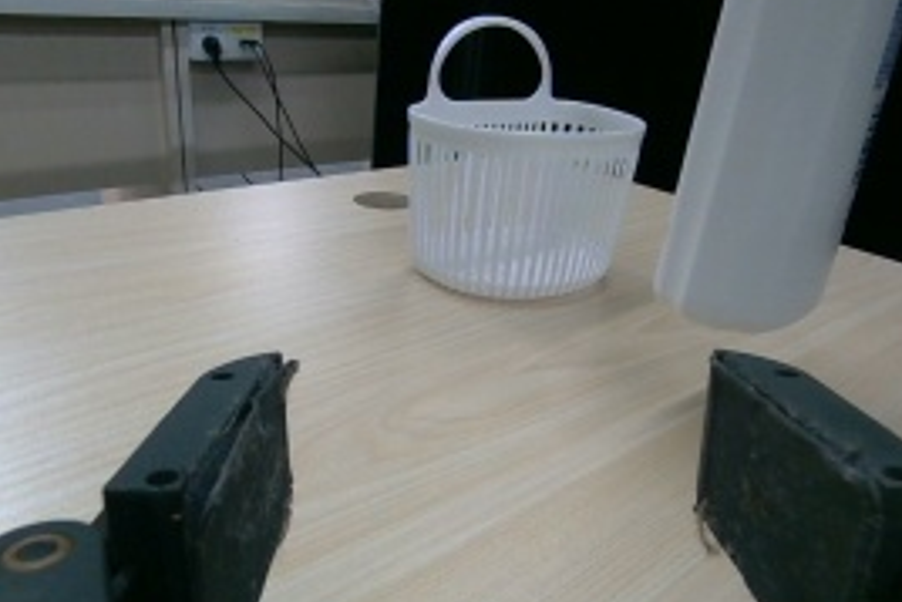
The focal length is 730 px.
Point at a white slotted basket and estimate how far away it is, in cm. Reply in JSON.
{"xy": [523, 200], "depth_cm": 36.8}
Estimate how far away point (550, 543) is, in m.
0.23
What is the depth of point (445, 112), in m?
0.43
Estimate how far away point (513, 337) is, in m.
0.36
